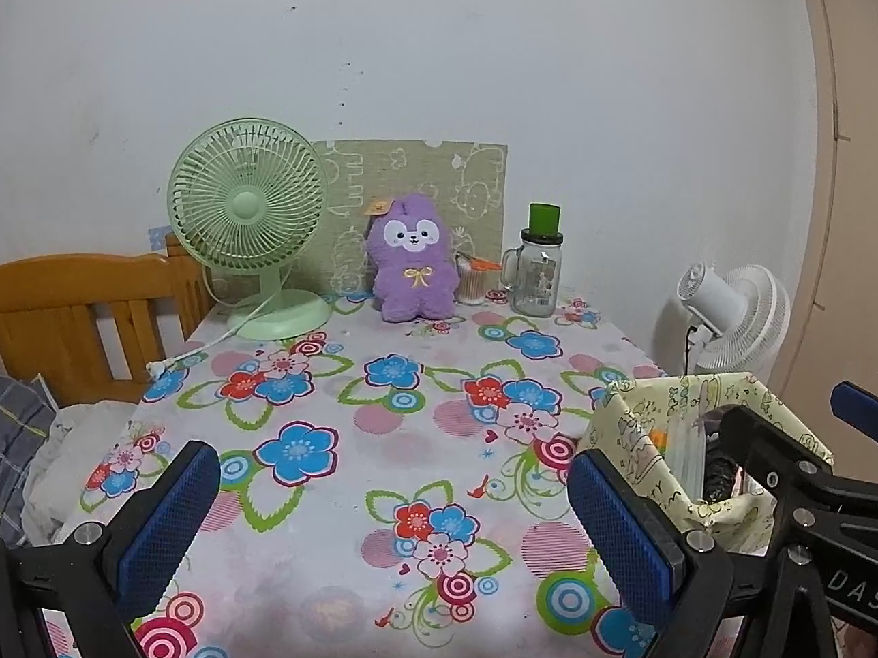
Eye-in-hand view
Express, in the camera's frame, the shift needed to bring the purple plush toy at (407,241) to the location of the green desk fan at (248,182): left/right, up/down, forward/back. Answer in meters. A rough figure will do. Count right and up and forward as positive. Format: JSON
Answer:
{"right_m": -0.21, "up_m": 0.04, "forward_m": -0.18}
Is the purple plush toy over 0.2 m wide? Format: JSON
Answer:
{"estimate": false}
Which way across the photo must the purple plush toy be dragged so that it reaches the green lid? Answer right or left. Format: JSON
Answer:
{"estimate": "right"}
